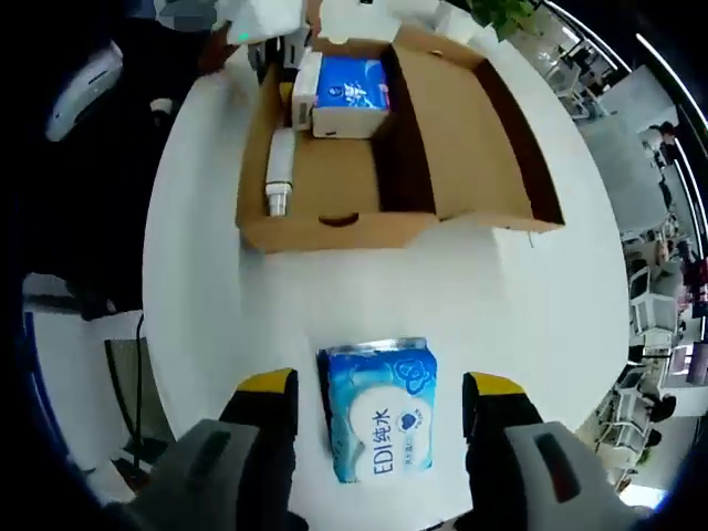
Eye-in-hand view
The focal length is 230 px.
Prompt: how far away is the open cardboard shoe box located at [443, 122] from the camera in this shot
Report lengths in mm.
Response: The open cardboard shoe box located at [443, 122] sits about 200 mm away.

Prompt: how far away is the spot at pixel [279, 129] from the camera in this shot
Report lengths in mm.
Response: The spot at pixel [279, 129] sits about 224 mm away.

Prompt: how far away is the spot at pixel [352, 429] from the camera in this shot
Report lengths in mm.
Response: The spot at pixel [352, 429] sits about 156 mm away.

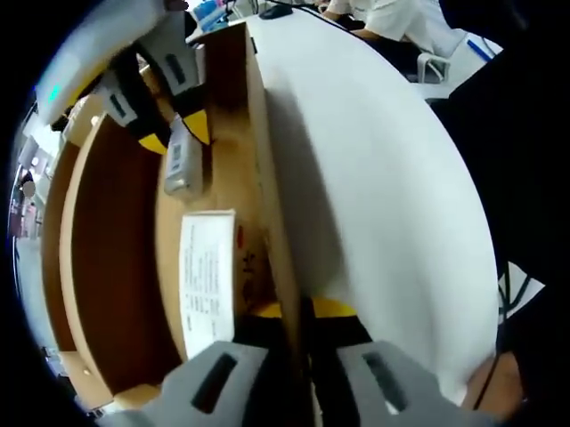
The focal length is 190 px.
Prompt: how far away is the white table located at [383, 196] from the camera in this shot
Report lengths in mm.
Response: The white table located at [383, 196] sits about 144 mm away.

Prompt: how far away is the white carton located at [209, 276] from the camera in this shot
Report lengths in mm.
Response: The white carton located at [209, 276] sits about 72 mm away.

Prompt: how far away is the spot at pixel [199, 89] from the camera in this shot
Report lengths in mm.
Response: The spot at pixel [199, 89] sits about 99 mm away.

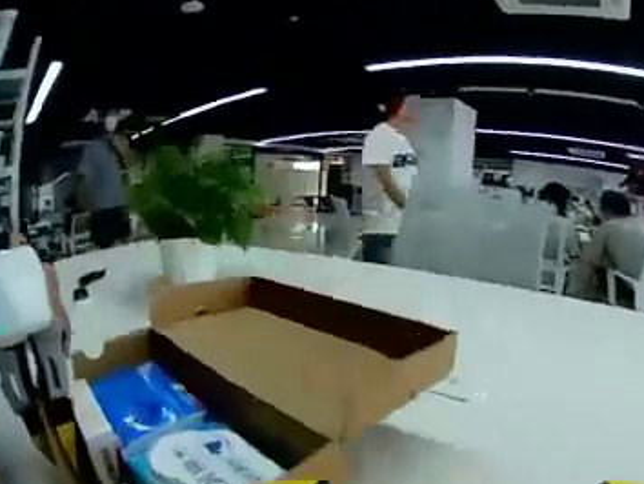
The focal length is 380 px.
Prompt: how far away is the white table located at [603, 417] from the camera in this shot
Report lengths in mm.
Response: The white table located at [603, 417] sits about 316 mm away.

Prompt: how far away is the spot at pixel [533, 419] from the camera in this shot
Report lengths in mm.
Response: The spot at pixel [533, 419] sits about 338 mm away.

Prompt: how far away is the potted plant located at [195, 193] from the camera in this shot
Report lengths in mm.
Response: The potted plant located at [195, 193] sits about 822 mm away.

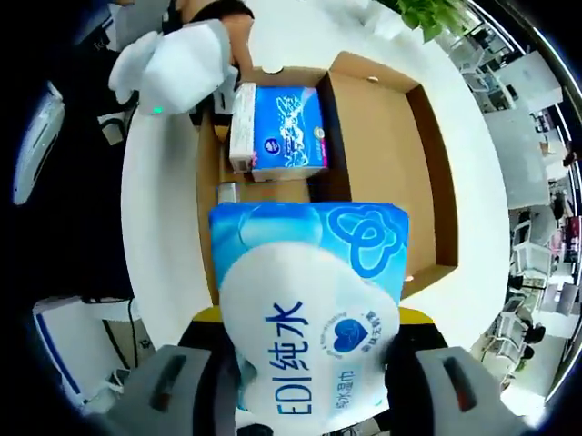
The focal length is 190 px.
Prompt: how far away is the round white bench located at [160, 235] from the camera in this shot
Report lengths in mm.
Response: The round white bench located at [160, 235] sits about 233 mm away.

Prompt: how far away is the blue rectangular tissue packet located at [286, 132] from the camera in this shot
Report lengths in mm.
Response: The blue rectangular tissue packet located at [286, 132] sits about 218 mm away.

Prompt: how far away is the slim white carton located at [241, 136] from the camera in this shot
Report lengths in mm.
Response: The slim white carton located at [241, 136] sits about 201 mm away.

